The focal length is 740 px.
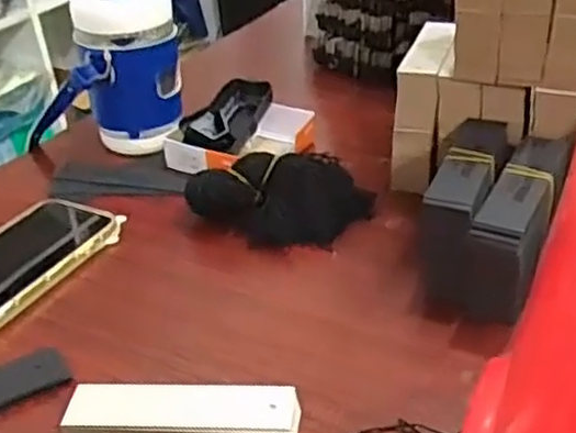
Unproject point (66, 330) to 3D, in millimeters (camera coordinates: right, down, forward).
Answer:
(-153, 79, 513)

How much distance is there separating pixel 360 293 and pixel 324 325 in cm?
3.8

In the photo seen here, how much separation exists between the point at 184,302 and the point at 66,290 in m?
0.09

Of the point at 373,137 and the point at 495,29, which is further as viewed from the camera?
the point at 373,137

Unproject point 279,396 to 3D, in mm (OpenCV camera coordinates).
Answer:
(-5, 101, 412)

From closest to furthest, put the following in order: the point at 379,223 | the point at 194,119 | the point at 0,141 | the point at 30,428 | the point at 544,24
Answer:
the point at 30,428, the point at 544,24, the point at 379,223, the point at 194,119, the point at 0,141

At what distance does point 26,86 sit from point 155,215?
1.26 metres

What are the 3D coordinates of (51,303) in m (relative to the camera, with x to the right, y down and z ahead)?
(-0.170, 0.063, 0.534)

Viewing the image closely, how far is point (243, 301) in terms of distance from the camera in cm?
53.5

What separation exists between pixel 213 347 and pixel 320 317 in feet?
0.26

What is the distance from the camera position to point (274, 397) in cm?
41.0

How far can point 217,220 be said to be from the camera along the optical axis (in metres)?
0.58

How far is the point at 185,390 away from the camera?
0.42 metres

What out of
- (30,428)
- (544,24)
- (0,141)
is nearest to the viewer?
(30,428)

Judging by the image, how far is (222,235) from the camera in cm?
57.9

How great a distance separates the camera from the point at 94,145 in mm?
724

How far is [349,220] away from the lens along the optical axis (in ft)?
1.92

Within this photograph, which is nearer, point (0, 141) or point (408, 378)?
point (408, 378)

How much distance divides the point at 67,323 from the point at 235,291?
12.0cm

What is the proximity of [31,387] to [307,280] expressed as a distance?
20.3 centimetres

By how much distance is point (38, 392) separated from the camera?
0.45 m

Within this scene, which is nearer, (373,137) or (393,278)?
(393,278)

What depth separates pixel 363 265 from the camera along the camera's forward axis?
547 mm
